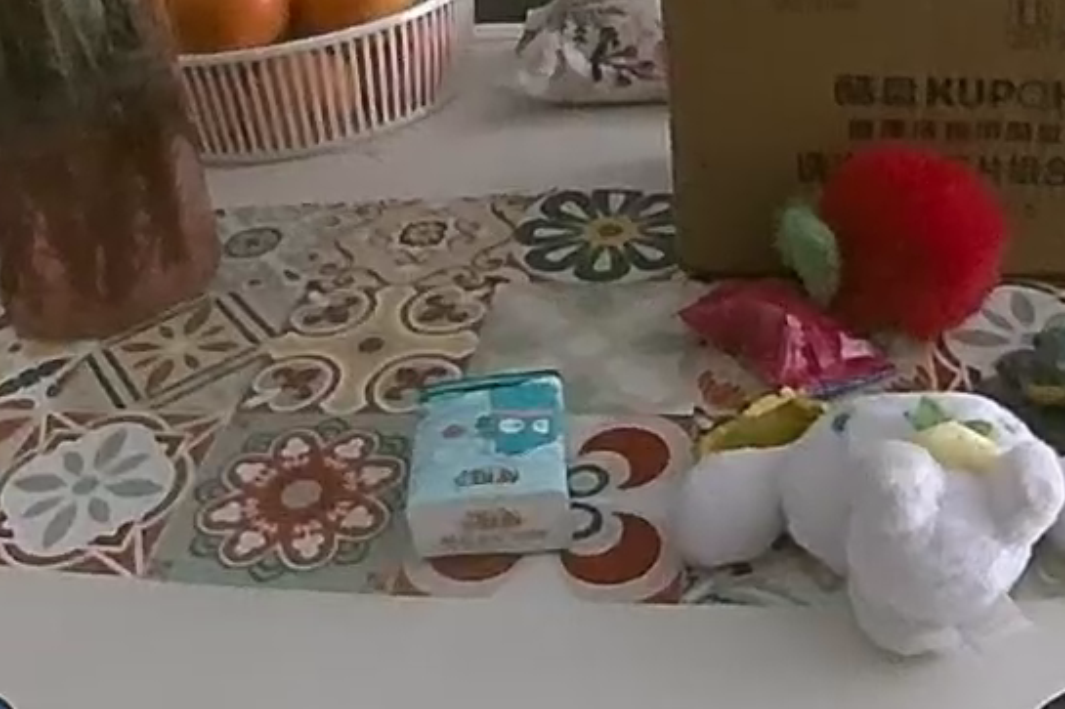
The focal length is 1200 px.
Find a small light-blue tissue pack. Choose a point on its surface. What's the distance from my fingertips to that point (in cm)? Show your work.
Where the fingertips would meet: pixel (521, 668), depth: about 13.1 cm
Small light-blue tissue pack: pixel (491, 465), depth: about 39.2 cm
Forward = object depth - fingertip depth = 39.2 - 13.1 = 26.1 cm
Right of the fingertips: about -1.0 cm
Down from the fingertips: about 0.1 cm
Distance = sqrt(forward^2 + right^2 + down^2) = sqrt(26.1^2 + (-1.0)^2 + 0.1^2) = 26.1 cm
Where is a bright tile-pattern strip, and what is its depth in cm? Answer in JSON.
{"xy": [149, 436], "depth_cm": 47.6}
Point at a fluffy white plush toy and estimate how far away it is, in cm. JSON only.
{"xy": [901, 514], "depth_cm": 30.0}
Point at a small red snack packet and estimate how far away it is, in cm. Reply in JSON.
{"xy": [784, 334], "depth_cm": 44.5}
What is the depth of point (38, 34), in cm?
47.9
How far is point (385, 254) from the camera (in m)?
0.586
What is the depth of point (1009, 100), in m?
0.453
